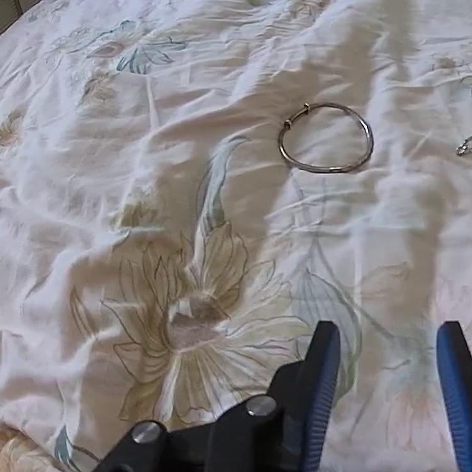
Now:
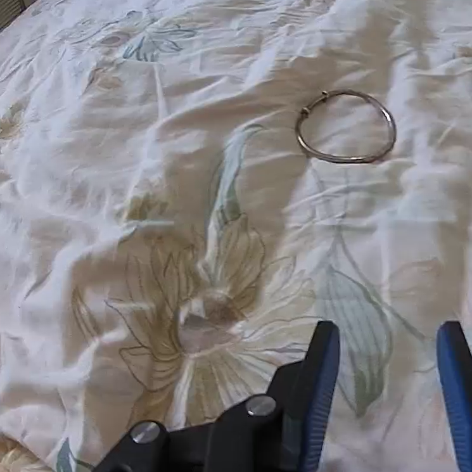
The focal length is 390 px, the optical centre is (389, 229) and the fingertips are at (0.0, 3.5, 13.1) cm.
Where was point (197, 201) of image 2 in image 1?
[186, 208]
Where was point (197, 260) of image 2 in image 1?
[185, 264]
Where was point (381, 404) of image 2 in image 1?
[351, 397]
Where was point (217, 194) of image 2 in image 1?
[204, 202]
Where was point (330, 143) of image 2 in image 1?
[310, 153]
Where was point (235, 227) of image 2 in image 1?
[220, 233]
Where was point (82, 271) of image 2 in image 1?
[79, 273]
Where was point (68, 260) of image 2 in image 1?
[66, 263]
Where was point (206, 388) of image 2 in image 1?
[192, 381]
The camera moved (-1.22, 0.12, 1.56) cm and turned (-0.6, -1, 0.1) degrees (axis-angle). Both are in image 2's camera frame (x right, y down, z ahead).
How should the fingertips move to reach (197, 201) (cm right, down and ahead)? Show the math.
Match in image 1: (186, 208)
Lens distortion: too large to triangulate
Depth ~ 20.8 cm
Right of the camera ~ -11.2 cm
Down from the camera ~ -1.7 cm
From the fingertips = (right, down, depth) - fingertips = (-11.2, -1.7, 20.8) - (0.0, 3.5, 13.1) = (-11.2, -5.2, 7.7) cm
If I closed now, would that point be between the fingertips? no
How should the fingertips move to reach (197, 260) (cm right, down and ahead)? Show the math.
Match in image 1: (185, 264)
Lens distortion: too large to triangulate
Depth ~ 19.3 cm
Right of the camera ~ -10.4 cm
Down from the camera ~ 1.7 cm
From the fingertips = (right, down, depth) - fingertips = (-10.4, 1.7, 19.3) - (0.0, 3.5, 13.1) = (-10.4, -1.8, 6.2) cm
If I closed now, would that point be between the fingertips? no
